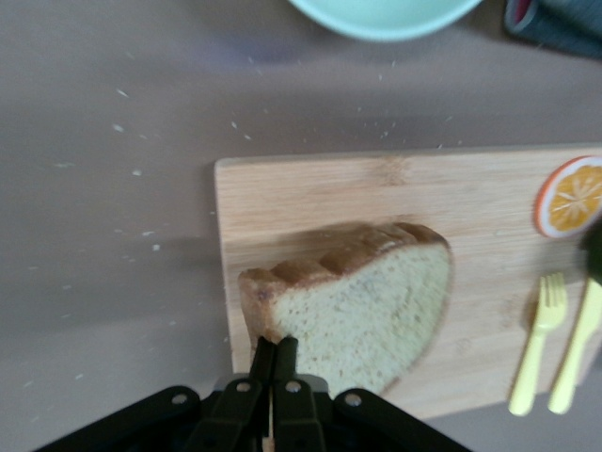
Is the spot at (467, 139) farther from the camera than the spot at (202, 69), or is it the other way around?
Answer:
spot at (467, 139)
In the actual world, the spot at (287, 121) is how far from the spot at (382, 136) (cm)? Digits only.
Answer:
5.6
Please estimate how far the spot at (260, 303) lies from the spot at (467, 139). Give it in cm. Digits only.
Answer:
16.3
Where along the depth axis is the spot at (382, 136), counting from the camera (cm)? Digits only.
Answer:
20.9
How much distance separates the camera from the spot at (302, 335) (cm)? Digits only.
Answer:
16.1
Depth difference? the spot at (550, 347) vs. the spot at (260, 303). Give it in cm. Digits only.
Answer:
16.5
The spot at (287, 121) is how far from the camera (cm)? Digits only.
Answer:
19.4
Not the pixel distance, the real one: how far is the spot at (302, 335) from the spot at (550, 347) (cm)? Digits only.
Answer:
26.9
